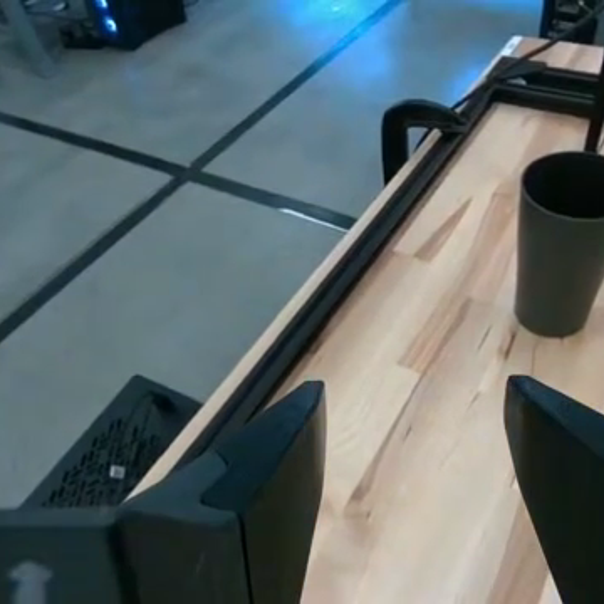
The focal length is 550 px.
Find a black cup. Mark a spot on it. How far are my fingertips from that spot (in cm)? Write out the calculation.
Where the fingertips would meet: pixel (413, 403), depth ≈ 11.0 cm
Black cup: pixel (579, 187), depth ≈ 40.2 cm
Forward = object depth - fingertip depth = 40.2 - 11.0 = 29.2 cm
Right of the fingertips ≈ 15.1 cm
Down from the fingertips ≈ -10.9 cm
Distance = sqrt(forward^2 + right^2 + down^2) = sqrt(29.2^2 + 15.1^2 + (-10.9)^2) = 34.6 cm
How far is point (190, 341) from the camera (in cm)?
159.8
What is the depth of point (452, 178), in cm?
59.7
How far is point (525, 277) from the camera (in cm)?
41.3
